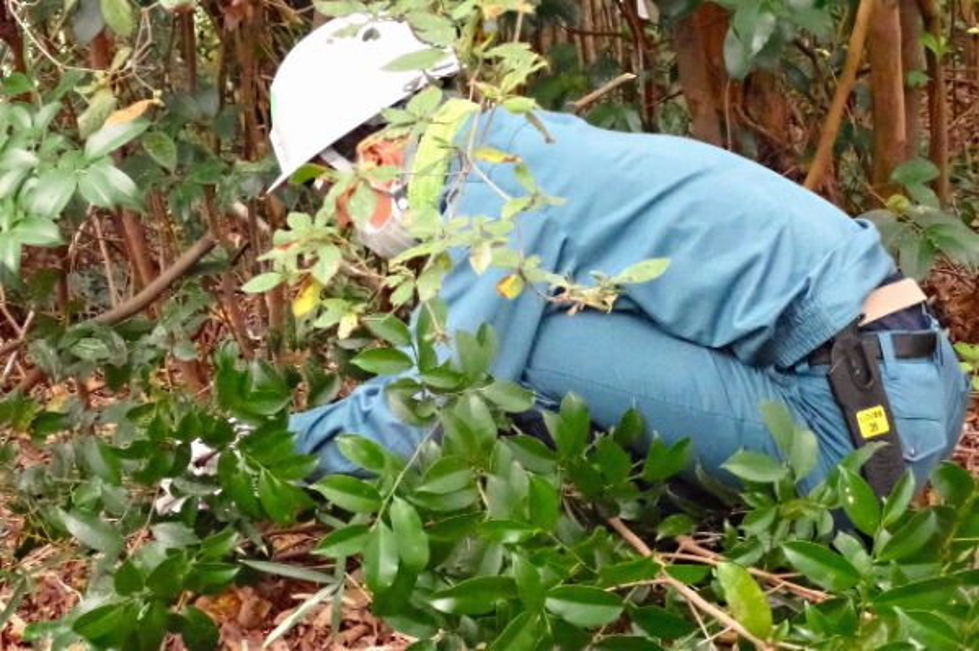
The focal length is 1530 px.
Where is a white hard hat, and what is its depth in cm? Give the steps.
Position in the image: (340, 85)
Opposite edges: (271, 139), (410, 31)
Size in the image = √((410 - 271)² + (139 - 31)²) = 176 px
Physical size ≈ 22.3 cm
Distance = focal length × physical size / size in the image = 1530 × 22.3 / 176 = 193.9 cm
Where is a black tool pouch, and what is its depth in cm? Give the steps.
Position in the image: (865, 408)
Opposite edges: (842, 330), (890, 493)
Size in the image = √((890 - 842)² + (493 - 330)²) = 170 px
Physical size ≈ 20.5 cm
Distance = focal length × physical size / size in the image = 1530 × 20.5 / 170 = 184.5 cm
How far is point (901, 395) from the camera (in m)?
1.862
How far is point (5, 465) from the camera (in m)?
2.005
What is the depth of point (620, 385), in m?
1.918
